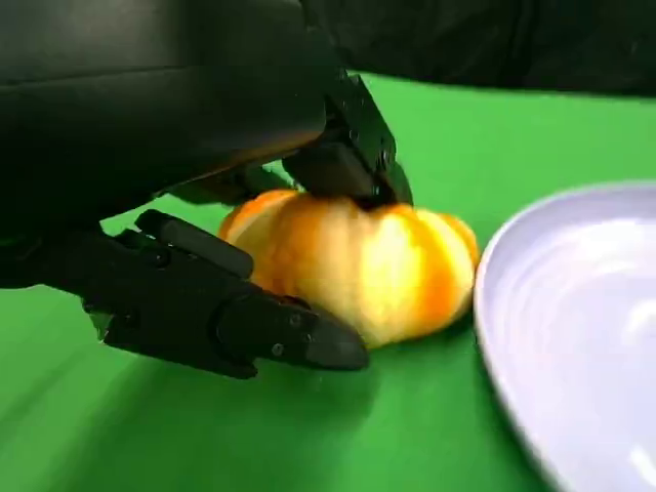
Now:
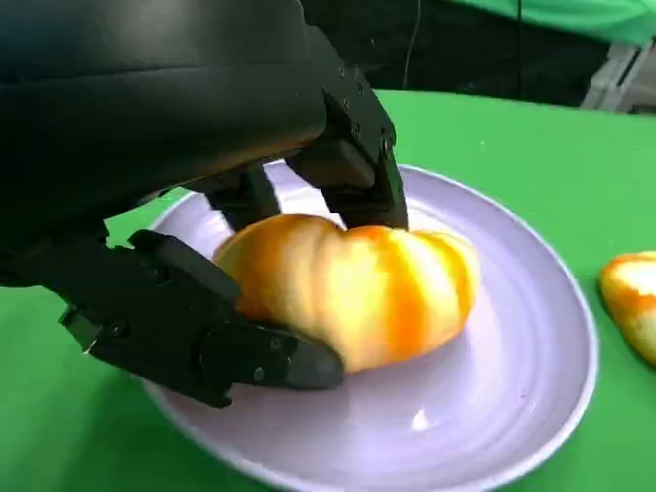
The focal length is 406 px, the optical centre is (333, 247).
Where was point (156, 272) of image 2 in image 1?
on the gripper
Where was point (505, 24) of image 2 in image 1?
out of view
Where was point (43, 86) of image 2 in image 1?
on the gripper
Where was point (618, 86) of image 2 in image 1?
out of view
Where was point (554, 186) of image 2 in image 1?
out of view
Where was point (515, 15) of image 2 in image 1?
out of view
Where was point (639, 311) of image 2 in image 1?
out of view
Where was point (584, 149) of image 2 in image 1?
out of view
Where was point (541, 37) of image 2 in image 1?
out of view
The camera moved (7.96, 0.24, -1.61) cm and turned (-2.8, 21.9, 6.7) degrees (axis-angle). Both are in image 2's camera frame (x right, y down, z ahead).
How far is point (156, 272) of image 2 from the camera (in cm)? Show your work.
Match in image 1: it moves with the camera, so can't triangulate
Depth by eye: about 8.3 cm
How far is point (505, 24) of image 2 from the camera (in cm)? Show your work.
Match in image 1: out of view, so can't triangulate
Depth by eye: about 69.4 cm
